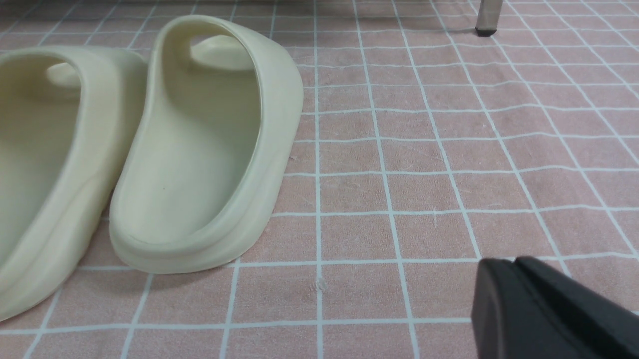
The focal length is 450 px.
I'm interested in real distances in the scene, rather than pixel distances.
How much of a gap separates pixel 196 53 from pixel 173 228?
6.92 inches

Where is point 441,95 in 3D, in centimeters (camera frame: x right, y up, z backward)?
(11.0, 7.9, -41.0)

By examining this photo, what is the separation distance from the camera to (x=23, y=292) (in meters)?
0.242

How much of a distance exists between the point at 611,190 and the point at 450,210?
0.118 m

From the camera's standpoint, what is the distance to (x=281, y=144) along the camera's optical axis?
1.061 feet

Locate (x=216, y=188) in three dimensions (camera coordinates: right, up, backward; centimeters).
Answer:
(-6.8, -0.3, -30.0)

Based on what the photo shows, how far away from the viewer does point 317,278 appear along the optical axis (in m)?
0.270

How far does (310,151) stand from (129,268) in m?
0.155

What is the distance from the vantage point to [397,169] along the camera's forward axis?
1.111ft

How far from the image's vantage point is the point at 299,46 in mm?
480

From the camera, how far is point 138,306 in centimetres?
25.8

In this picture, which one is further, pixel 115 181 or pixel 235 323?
pixel 115 181

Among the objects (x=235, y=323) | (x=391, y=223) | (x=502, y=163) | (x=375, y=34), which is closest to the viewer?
(x=235, y=323)

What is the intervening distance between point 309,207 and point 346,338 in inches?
3.89

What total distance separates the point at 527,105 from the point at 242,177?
0.264m

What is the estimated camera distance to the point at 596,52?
0.464m

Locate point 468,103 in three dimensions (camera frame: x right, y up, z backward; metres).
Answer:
(0.132, 0.070, -0.401)

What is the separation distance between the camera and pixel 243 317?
253mm

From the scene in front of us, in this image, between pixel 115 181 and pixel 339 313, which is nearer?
pixel 339 313

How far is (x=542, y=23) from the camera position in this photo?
514 mm

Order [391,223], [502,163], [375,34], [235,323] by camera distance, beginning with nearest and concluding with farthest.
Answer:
[235,323]
[391,223]
[502,163]
[375,34]

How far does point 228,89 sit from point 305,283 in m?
0.186

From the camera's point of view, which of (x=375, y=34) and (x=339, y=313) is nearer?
(x=339, y=313)
